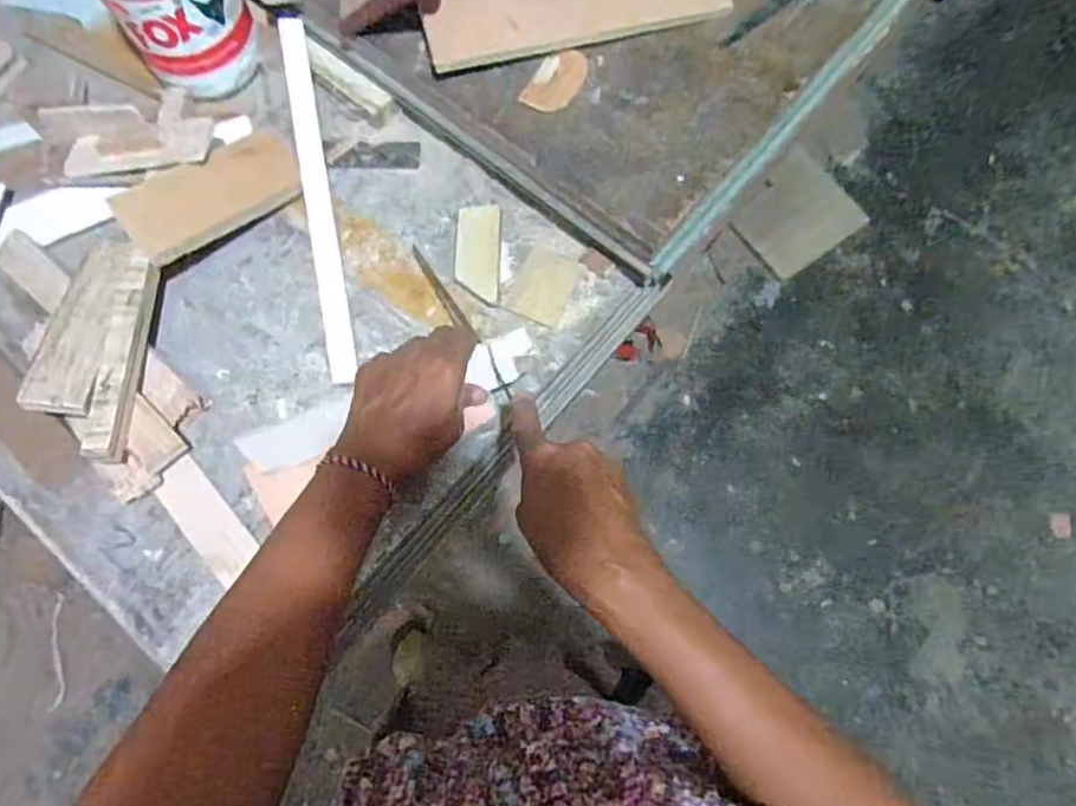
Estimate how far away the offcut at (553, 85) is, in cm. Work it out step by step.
Edges: (579, 51), (536, 111)
Physical span ≈ 5.6 cm
Span in the image = √((579 - 536)² + (111 - 51)²) = 74 px
Focal length ≈ 670 px
Depth = focal length · physical span / span in the image = 670 · 5.6 / 74 = 50.7 cm
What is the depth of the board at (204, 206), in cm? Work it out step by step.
Edges: (127, 236), (294, 153)
Physical span ≈ 14.5 cm
Span in the image = √((294 - 127)² + (236 - 153)²) = 186 px
Depth = focal length · physical span / span in the image = 670 · 14.5 / 186 = 52.2 cm
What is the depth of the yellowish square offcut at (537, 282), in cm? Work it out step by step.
Edges: (557, 253), (527, 319)
Physical span ≈ 5.7 cm
Span in the image = √((557 - 527)² + (319 - 253)²) = 72 px
Depth = focal length · physical span / span in the image = 670 · 5.7 / 72 = 53.0 cm
